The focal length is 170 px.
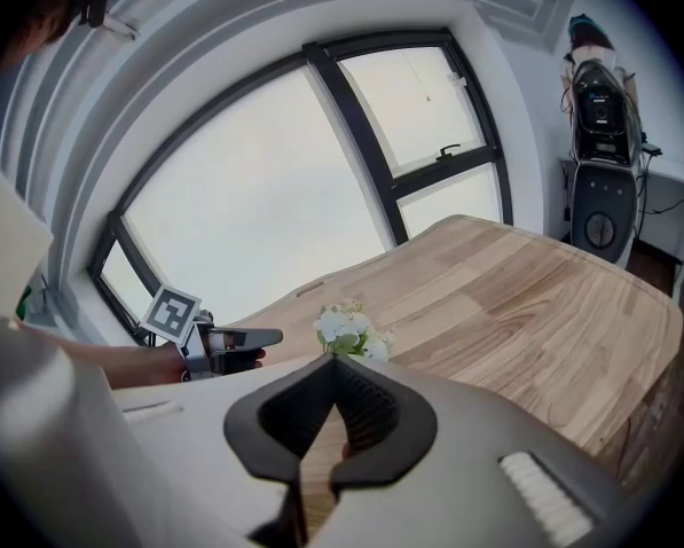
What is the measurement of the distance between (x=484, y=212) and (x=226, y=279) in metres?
1.796

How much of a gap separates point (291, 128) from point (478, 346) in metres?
1.076

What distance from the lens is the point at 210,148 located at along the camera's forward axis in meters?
0.662

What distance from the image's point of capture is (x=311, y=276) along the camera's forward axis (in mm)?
1051

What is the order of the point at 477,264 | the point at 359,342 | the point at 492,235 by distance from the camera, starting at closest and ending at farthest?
1. the point at 359,342
2. the point at 477,264
3. the point at 492,235

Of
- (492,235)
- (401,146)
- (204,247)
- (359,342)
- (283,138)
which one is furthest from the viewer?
(204,247)

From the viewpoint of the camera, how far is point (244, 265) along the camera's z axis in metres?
0.969

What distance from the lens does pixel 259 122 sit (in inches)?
25.74

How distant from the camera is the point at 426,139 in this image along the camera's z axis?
0.777 m

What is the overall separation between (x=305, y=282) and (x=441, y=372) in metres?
0.926

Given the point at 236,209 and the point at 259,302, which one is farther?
the point at 259,302

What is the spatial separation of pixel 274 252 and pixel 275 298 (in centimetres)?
31.7

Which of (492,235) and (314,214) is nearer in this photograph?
(492,235)

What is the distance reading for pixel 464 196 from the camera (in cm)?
91.8

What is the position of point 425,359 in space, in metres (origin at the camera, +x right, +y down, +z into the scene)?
(0.137, 0.140, 0.255)

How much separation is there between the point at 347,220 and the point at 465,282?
0.713 metres

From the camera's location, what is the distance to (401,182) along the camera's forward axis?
803 millimetres

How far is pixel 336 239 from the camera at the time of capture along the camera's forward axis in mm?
969

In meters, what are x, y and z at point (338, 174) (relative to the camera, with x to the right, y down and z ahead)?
(-0.016, -0.517, 0.825)

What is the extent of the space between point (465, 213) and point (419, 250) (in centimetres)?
76.1

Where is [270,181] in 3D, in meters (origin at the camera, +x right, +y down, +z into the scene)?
(-0.369, -0.480, 0.794)

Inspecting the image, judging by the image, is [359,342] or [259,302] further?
[259,302]

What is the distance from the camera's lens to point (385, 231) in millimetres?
980
